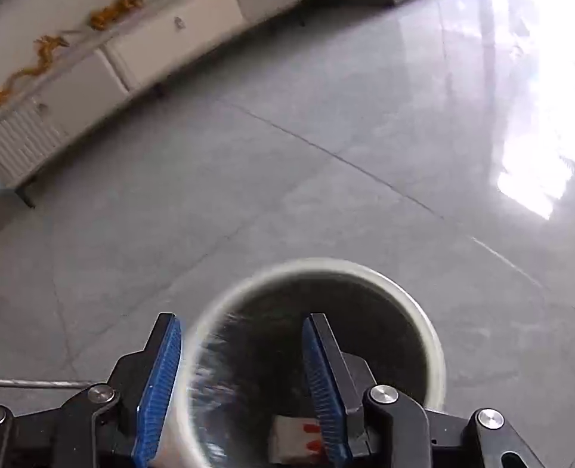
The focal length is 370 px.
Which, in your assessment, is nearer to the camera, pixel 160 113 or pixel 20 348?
pixel 20 348

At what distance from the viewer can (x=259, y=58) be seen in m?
1.434

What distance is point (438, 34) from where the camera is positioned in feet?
3.931

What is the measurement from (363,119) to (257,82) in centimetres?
52.0

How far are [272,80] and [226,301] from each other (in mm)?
1091

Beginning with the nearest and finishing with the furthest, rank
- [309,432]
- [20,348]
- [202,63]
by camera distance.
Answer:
[309,432] < [20,348] < [202,63]

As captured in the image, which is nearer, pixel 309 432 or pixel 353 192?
pixel 309 432

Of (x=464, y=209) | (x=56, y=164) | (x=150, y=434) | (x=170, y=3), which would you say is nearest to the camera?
(x=150, y=434)

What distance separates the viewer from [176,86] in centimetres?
149.5

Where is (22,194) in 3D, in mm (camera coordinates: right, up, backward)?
(-1081, 165, -1221)

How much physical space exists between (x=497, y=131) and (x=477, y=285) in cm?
45.3

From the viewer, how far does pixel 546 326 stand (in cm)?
48.0

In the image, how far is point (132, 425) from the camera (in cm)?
6.7

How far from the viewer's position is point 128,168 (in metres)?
1.155

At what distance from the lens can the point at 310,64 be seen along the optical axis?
1.268m

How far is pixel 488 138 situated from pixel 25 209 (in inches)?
64.32

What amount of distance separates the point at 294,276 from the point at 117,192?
901 millimetres

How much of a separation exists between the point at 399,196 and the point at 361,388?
0.708 m

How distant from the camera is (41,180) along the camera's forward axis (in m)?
1.296

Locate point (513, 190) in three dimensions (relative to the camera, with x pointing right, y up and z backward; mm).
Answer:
(481, 88, -667)

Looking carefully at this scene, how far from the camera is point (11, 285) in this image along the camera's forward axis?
94.0 centimetres

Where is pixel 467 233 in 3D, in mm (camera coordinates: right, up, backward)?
(344, 1, -639)

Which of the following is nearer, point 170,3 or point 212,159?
point 212,159
